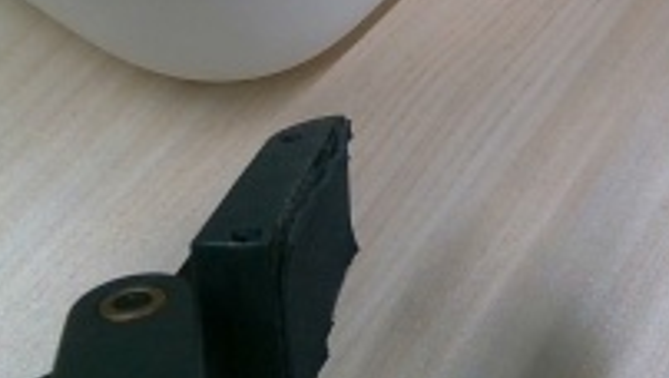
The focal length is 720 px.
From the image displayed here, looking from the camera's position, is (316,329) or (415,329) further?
(415,329)

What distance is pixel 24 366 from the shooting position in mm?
125

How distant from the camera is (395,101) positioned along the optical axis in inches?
5.57

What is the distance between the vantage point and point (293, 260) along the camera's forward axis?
0.237ft

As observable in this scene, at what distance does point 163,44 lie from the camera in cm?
12.0

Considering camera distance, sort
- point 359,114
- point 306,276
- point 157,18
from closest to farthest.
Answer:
1. point 306,276
2. point 157,18
3. point 359,114

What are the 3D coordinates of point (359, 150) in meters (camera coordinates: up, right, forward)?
(0.007, 0.005, 0.137)

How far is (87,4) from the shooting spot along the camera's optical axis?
0.382ft

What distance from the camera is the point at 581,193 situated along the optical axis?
0.132m

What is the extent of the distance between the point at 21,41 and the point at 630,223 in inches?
4.82

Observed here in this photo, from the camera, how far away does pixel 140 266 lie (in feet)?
0.427

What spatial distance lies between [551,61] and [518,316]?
0.179 ft

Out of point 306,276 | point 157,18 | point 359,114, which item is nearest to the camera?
point 306,276

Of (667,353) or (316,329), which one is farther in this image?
(667,353)

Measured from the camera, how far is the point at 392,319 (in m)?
0.124

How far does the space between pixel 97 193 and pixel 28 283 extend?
0.059ft

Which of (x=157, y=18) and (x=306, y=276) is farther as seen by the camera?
(x=157, y=18)

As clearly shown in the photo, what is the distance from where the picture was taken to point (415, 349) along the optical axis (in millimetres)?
122

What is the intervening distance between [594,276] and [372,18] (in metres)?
0.069

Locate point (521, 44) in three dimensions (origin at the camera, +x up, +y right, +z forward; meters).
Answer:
(0.030, 0.039, 0.146)

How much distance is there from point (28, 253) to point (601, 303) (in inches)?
3.88

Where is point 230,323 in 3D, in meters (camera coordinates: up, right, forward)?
(-0.012, -0.009, 0.070)

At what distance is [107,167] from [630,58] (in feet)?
0.346
